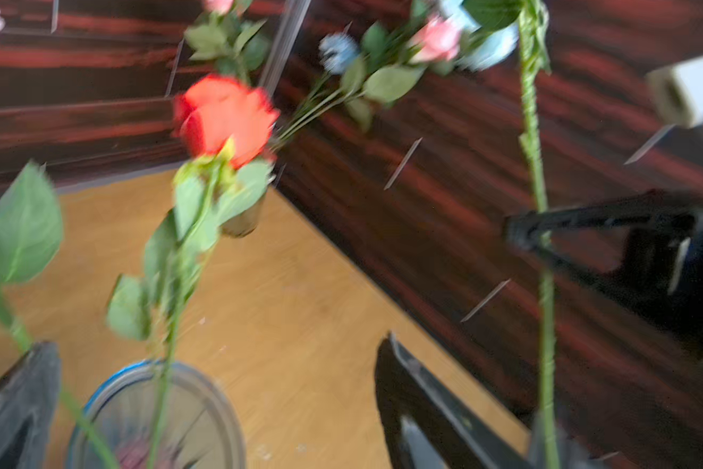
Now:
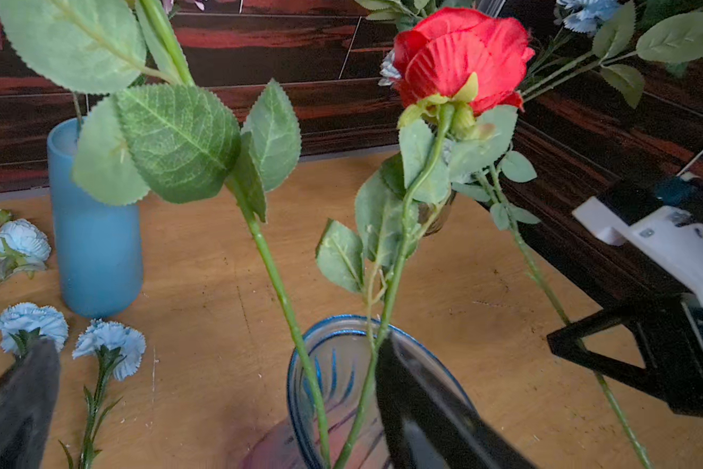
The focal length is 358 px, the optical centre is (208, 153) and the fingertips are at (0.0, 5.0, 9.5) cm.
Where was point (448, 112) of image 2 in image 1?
[215, 167]
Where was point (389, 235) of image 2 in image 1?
[171, 282]
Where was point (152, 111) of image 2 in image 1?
out of view
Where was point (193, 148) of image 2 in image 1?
out of view
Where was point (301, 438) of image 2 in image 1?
out of view
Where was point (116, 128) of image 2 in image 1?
out of view
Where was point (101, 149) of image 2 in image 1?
out of view
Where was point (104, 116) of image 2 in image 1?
out of view
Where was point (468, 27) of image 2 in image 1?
[225, 97]
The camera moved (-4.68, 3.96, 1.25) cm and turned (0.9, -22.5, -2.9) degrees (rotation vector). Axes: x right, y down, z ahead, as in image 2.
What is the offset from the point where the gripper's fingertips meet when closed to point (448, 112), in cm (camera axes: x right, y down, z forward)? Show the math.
Same point in image 1: (215, 167)
Lens distortion: small
Corrected for the turn = (215, 167) rotated by (-0.9, 22.5, 2.9) degrees = (364, 178)
Disparity in x = 364 - 448 = -84 px
Pixels from centre = 364 - 208 = 156 px
Depth = (focal length * move right - pixels from centre * move ahead) / disparity = (358 * (-4.68) - 156 * 1.25) / (-84) = (-1675.44 - 195) / (-84) = -1870.44 / (-84) = 22.3 cm
Right of the camera = (x - centre x) * depth / focal length = (448 - 208) * 22.3 / 358 = 14.9 cm
Down from the camera = (y - centre y) * depth / focal length = (112 - 153) * 22.3 / 358 = -2.6 cm
Offset = (right, down, depth) - fingertips = (14.9, -2.6, 22.3) - (0.0, 5.0, 9.5) = (14.9, -7.6, 12.8) cm
Between the fingers? no
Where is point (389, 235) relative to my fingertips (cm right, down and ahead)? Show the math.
Same point in image 1: (171, 282)
Lens distortion: small
Corrected for the turn = (171, 282) rotated by (-0.9, 22.5, 2.9) degrees = (308, 295)
Disparity in x = 308 - 389 = -81 px
Pixels from centre = 308 - 208 = 100 px
Depth = (focal length * move right - pixels from centre * move ahead) / disparity = (358 * (-4.68) - 100 * 1.25) / (-81) = (-1675.44 - 125) / (-81) = -1800.44 / (-81) = 22.2 cm
Right of the camera: about 11.2 cm
Down from the camera: about 4.7 cm
Offset = (right, down, depth) - fingertips = (11.2, 4.7, 22.2) - (0.0, 5.0, 9.5) = (11.2, -0.3, 12.7) cm
Between the fingers? no
